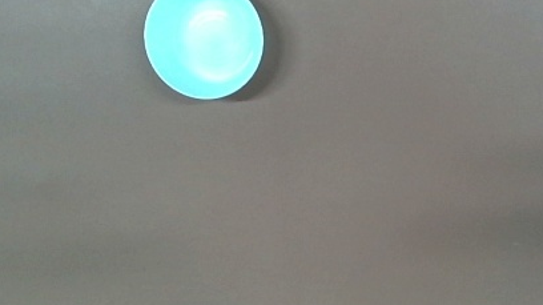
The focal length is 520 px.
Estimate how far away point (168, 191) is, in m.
0.589
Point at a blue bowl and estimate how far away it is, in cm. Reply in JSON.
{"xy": [204, 39], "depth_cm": 54.9}
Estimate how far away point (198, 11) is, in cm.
54.0
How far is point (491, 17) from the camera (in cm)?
54.2
